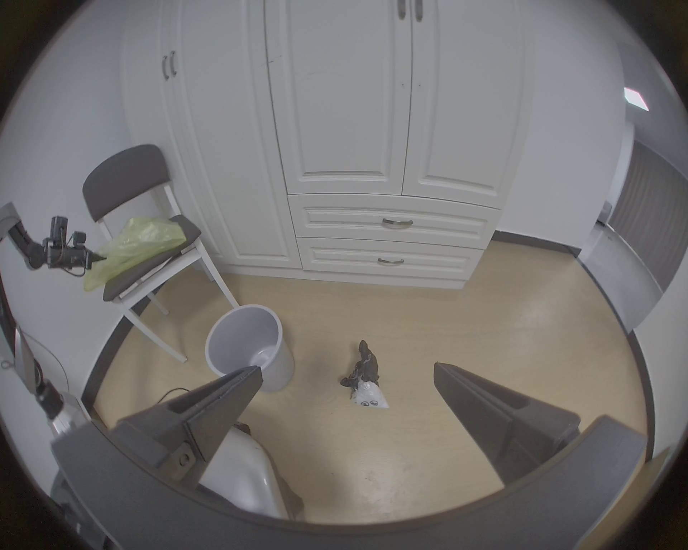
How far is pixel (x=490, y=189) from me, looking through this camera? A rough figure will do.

I'd say 20 inches.

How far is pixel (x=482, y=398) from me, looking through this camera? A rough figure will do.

I'd say 2 inches.

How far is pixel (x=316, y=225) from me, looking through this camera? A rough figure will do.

I'd say 27 inches.

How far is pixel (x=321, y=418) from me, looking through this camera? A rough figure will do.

I'd say 19 inches.

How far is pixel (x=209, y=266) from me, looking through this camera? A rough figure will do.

I'd say 23 inches.

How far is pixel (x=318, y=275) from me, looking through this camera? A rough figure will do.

I'd say 35 inches.

